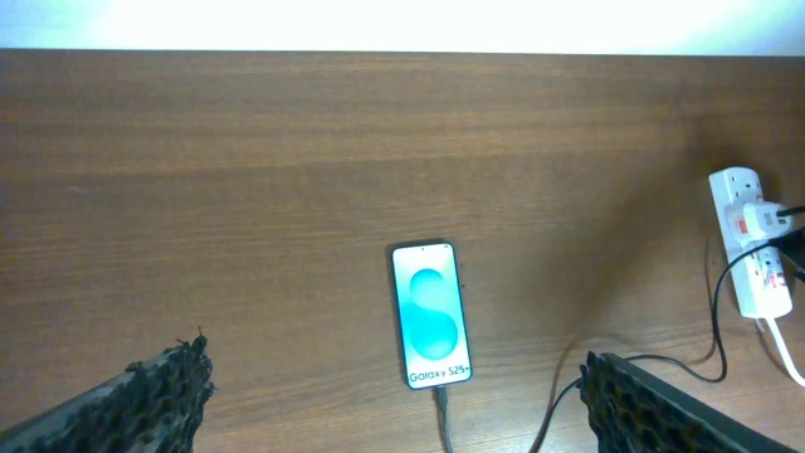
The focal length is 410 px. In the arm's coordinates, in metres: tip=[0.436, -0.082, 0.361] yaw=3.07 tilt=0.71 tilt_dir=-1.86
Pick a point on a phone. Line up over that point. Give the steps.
Phone: at (423, 262)
Spot straight below the gripper: (337, 333)
Gap right in the picture ≈ 0.094 m
Gap up in the picture ≈ 0.082 m
Picture right, in the arm's axes = (cos(yaw), sin(yaw)) = (cos(3.07), sin(3.07)) = (-0.997, 0.072)
Picture up, in the arm's axes = (-sin(yaw), cos(yaw)) = (-0.072, -0.997)
Move = gap right * picture right + gap up * picture up = 0.094 * (-0.997, 0.072) + 0.082 * (-0.072, -0.997) = (-0.100, -0.075) m
New position = tip + move = (0.436, -0.082) + (-0.100, -0.075) = (0.336, -0.157) m
Distance to move = sqrt((-0.100)^2 + (-0.075)^2) = 0.125 m
Lined up already (within 0.02 m)? 0.125 >= 0.02, so no
